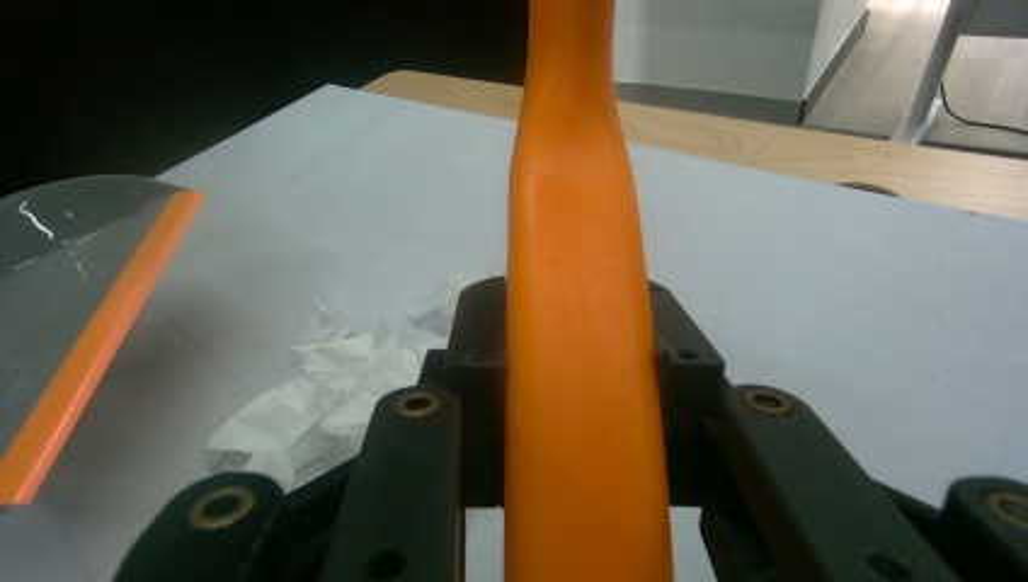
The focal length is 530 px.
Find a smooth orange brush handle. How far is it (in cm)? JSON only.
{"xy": [587, 481], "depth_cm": 7.0}
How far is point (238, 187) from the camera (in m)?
0.45
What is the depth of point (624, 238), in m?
0.09
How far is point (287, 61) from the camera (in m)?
0.62
